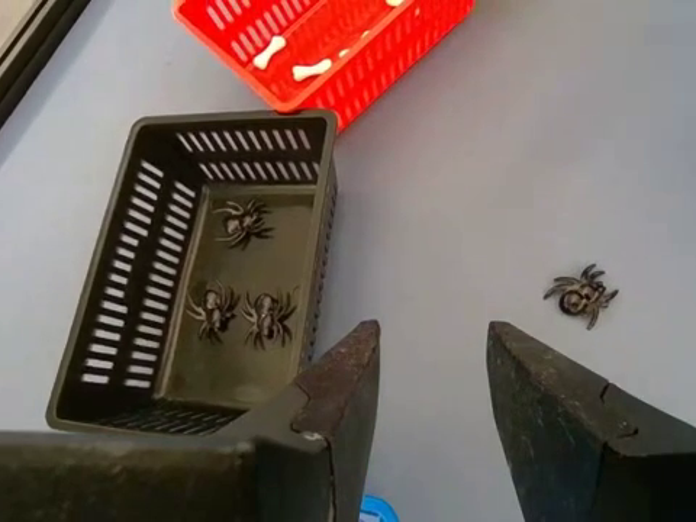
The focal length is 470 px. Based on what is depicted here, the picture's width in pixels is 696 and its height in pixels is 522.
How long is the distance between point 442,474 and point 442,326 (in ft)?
0.22

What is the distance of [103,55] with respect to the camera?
36.1cm

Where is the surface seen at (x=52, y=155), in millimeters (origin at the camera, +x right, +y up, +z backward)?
(-207, 74, -341)

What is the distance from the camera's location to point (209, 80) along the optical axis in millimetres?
325

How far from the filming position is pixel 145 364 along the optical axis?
0.827ft

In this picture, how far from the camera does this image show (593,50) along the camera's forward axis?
256 mm

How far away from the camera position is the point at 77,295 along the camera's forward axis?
11.65 inches

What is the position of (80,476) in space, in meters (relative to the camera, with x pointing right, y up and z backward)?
(-0.021, -0.017, -0.038)

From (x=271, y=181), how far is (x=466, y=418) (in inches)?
6.51

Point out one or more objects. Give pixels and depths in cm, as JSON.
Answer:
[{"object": "red basket", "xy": [386, 35], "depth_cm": 23.6}, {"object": "black basket", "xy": [125, 290], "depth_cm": 24.2}]

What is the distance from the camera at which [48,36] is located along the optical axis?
14.75 inches

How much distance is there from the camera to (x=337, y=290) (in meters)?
0.25

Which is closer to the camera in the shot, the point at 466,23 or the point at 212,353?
the point at 212,353

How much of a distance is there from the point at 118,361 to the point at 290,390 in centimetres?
19.8

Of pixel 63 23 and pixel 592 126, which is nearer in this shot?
pixel 592 126

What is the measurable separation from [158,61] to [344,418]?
0.35m

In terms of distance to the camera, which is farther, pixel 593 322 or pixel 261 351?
pixel 261 351

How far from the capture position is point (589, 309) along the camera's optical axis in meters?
0.21
